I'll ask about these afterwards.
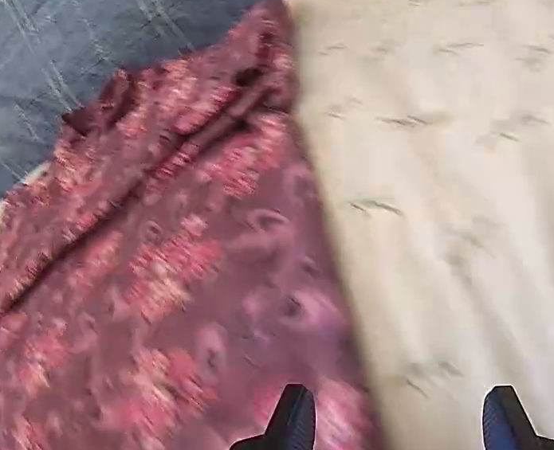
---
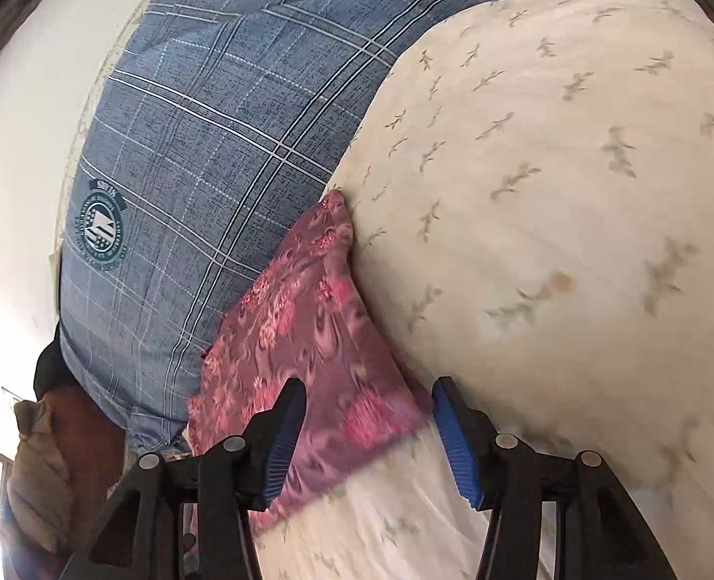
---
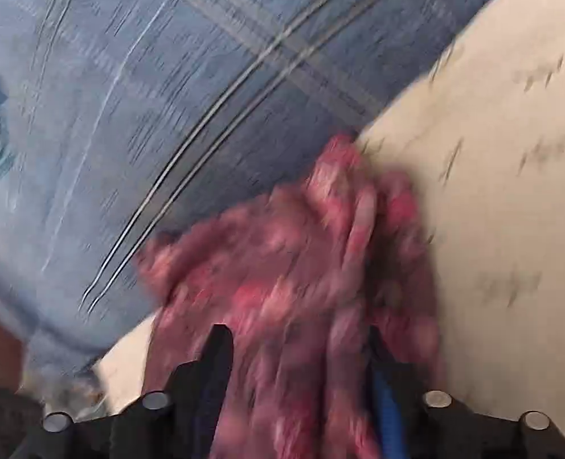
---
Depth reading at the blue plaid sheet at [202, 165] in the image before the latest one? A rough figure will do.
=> 31 cm.
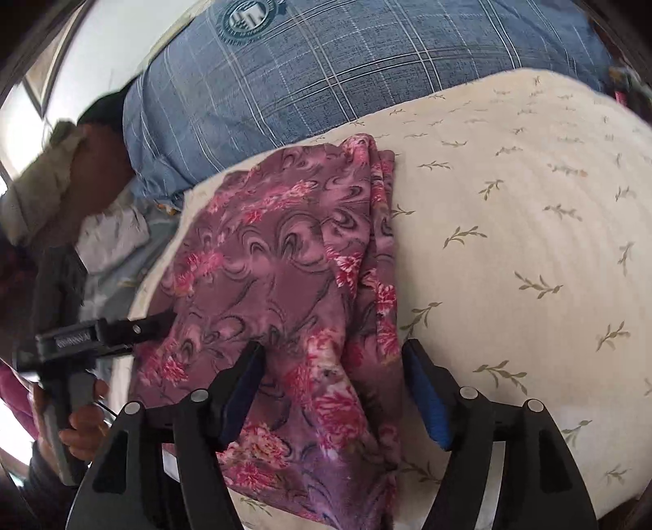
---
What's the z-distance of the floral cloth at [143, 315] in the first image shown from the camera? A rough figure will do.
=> 27 cm.
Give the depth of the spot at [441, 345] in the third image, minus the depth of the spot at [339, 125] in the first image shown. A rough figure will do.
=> -14 cm.
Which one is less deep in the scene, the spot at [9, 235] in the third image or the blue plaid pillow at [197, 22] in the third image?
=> The blue plaid pillow at [197, 22] in the third image.
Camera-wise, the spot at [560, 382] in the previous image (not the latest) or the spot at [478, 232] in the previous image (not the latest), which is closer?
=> The spot at [560, 382] in the previous image (not the latest).
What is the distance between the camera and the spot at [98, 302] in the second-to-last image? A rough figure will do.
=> 40 cm.
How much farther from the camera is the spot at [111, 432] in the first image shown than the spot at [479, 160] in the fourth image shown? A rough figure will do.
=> 9 cm.
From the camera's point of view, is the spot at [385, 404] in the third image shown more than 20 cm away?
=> No.
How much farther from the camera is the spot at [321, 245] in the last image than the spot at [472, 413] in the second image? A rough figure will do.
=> 4 cm.
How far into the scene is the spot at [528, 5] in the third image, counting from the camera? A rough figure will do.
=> 11 cm.
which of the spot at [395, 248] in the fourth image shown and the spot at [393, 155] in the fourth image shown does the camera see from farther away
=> The spot at [393, 155] in the fourth image shown.
